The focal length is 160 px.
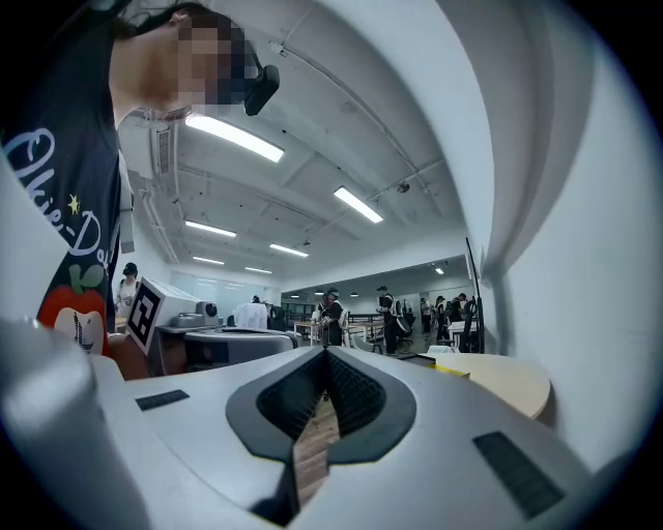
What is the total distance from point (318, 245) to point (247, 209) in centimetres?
271.3

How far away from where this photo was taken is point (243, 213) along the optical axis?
3.795m

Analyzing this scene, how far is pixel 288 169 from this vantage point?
2408 mm

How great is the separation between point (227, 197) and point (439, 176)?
430.2 cm

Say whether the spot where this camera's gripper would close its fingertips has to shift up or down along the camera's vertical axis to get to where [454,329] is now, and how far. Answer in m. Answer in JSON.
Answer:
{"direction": "down", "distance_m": 0.964}

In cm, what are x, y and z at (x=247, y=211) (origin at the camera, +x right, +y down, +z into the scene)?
(-215.7, -145.6, 372.0)

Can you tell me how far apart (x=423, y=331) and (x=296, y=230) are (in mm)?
5802

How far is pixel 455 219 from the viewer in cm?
280.0

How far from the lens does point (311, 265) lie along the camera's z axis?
631.0cm

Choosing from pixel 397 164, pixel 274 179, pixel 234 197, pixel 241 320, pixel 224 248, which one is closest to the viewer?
pixel 241 320

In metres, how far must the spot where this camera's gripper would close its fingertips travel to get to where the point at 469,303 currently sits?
2.141

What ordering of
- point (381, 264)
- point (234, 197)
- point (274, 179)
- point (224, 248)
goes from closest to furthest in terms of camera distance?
point (274, 179)
point (234, 197)
point (381, 264)
point (224, 248)

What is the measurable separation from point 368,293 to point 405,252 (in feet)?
7.768

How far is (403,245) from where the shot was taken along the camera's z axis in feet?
12.141

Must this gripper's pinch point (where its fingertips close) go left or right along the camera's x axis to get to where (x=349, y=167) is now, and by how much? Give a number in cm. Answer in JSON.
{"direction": "right", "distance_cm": 32.9}

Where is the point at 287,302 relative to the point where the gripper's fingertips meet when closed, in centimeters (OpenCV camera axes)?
(-152.6, 126.8, 547.2)

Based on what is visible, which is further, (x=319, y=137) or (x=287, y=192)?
(x=287, y=192)

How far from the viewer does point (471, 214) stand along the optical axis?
4.247 ft

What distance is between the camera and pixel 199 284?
15.081 ft

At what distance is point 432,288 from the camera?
5.513 meters

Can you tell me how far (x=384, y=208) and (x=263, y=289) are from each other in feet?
15.305

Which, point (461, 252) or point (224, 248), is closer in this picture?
point (461, 252)

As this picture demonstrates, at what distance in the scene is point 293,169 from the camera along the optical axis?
95.01 inches

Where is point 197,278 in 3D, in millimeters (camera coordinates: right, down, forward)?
(-4686, 428, 4601)

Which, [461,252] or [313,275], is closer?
[461,252]

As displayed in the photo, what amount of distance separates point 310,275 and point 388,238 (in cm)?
338.7

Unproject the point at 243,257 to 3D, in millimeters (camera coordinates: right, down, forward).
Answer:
(-3150, -360, 5373)
